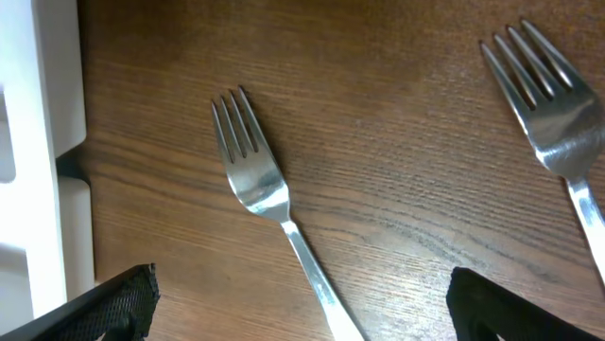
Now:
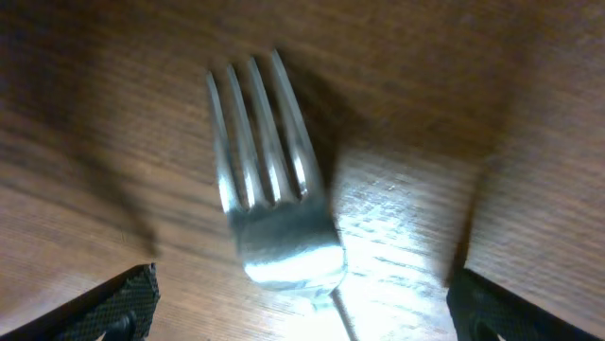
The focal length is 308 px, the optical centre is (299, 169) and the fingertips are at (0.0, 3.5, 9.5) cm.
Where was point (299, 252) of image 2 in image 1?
[265, 191]
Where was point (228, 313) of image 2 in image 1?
[239, 250]
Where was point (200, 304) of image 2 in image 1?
[222, 247]
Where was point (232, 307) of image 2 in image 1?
[240, 245]
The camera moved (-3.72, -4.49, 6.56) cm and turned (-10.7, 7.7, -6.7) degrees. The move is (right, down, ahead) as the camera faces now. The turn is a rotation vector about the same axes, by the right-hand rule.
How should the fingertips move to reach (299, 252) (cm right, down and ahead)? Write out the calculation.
Match in image 1: (265, 191)
Lens distortion: small
Without the rotation = (265, 191) rotated by (10.7, -7.7, 6.7) degrees = (223, 126)
Disparity in y = 126 - 252 = -126 px
Pixels from centre = 126 - 169 = -43 px
Depth = (focal length * move down - pixels from centre * move ahead) / disparity = (308 * (-4.49) - (-43) * 6.56) / (-126) = (-1382.92 - (-282.08)) / (-126) = -1100.84 / (-126) = 8.7 cm
Right of the camera = (x - centre x) * depth / focal length = (299 - 299) * 8.7 / 308 = 0.0 cm
Down from the camera = (y - centre y) * depth / focal length = (252 - 169) * 8.7 / 308 = 2.3 cm
Offset = (right, down, depth) - fingertips = (0.0, 2.3, 8.7) - (0.0, 3.5, 9.5) = (0.0, -1.2, -0.8) cm
Between the fingers? maybe
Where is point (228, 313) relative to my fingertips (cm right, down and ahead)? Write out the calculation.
Match in image 1: (239, 250)
Lens distortion: small
Without the rotation = (239, 250) rotated by (10.7, -7.7, 6.7) degrees = (191, 183)
Disparity in y = 183 - 313 = -130 px
Pixels from centre = 183 - 169 = 14 px
Depth = (focal length * move down - pixels from centre * move ahead) / disparity = (308 * (-4.49) - 14 * 6.56) / (-130) = (-1382.92 - 91.84) / (-130) = -1474.76 / (-130) = 11.3 cm
Right of the camera = (x - centre x) * depth / focal length = (228 - 299) * 11.3 / 308 = -2.6 cm
Down from the camera = (y - centre y) * depth / focal length = (313 - 169) * 11.3 / 308 = 5.3 cm
Offset = (right, down, depth) - fingertips = (-2.6, 5.3, 11.3) - (0.0, 3.5, 9.5) = (-2.6, 1.8, 1.8) cm
Between the fingers? no
